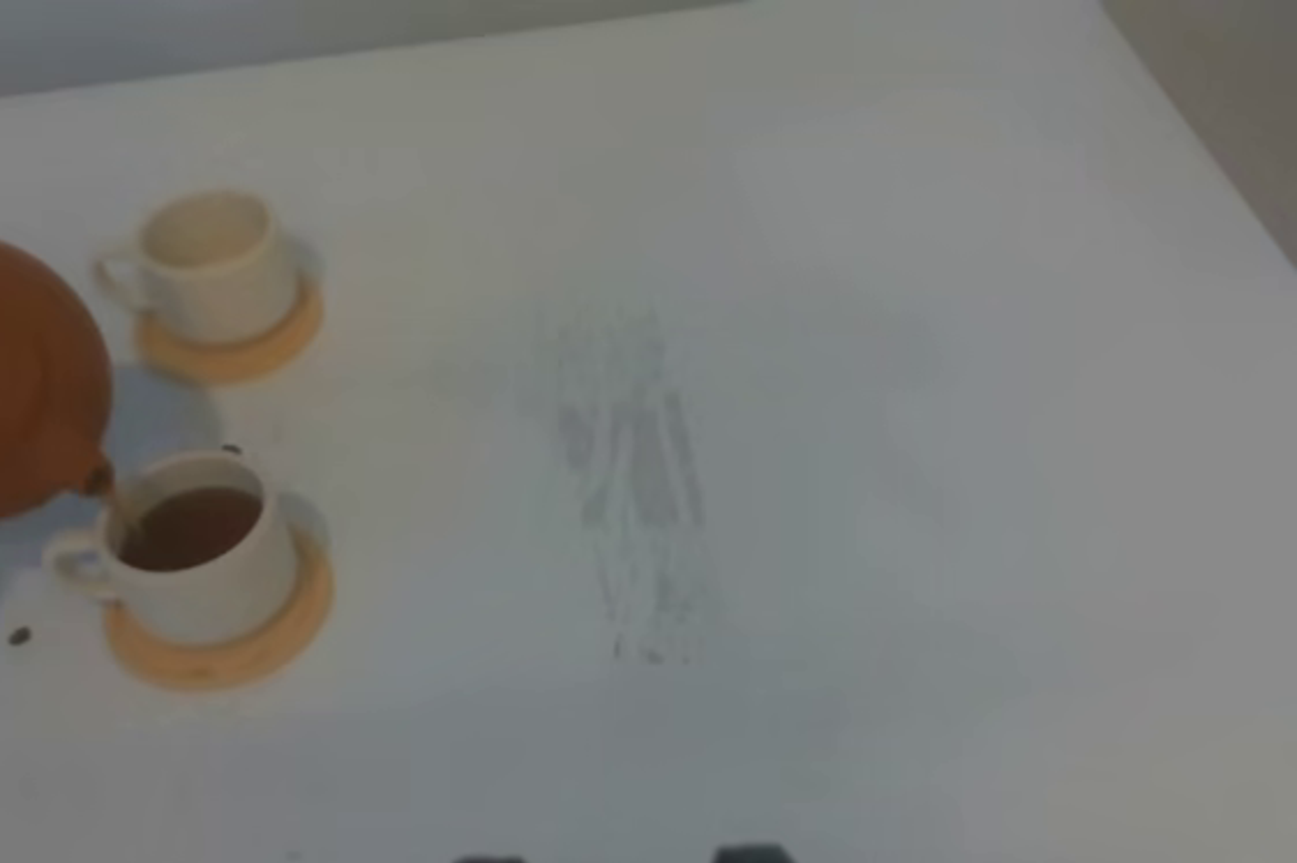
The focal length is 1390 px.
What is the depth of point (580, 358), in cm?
50.7
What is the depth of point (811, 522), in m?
0.445
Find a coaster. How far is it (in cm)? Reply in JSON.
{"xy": [248, 658], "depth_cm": 42.2}
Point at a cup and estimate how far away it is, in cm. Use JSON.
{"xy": [213, 264], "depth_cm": 48.8}
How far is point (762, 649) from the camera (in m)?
0.414
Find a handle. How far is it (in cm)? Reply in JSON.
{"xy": [75, 548], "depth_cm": 42.6}
